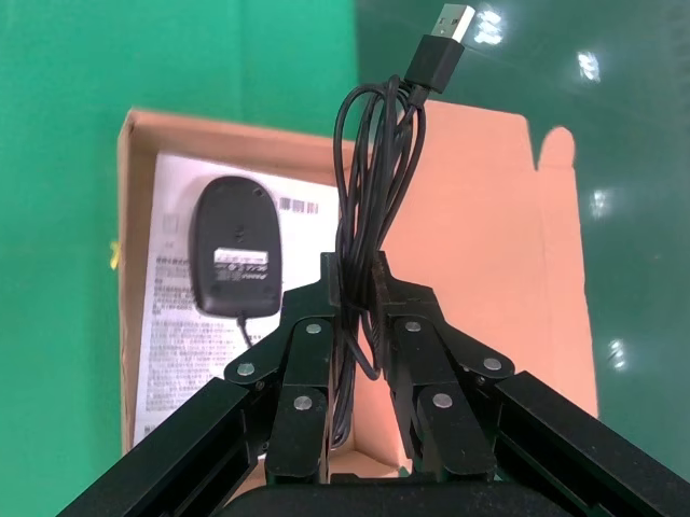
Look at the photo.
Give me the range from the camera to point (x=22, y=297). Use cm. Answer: 26.3cm
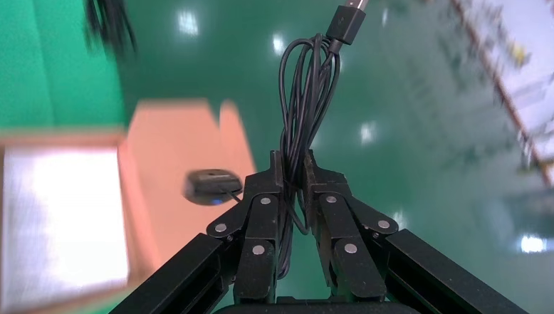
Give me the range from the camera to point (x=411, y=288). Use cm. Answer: 8.9cm
